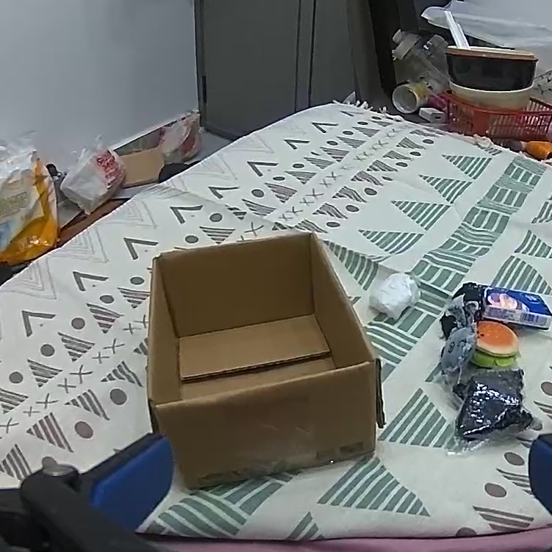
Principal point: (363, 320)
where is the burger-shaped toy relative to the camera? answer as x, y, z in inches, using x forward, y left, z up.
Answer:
(19.3, -5.2, -1.4)
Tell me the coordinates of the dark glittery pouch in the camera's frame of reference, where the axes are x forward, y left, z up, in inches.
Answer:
(17.5, -4.6, -3.2)
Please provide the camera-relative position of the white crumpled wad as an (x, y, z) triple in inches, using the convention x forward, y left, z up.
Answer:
(21.6, -1.6, 0.5)
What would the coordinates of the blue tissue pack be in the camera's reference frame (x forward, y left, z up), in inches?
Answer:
(20.6, -6.4, 0.0)
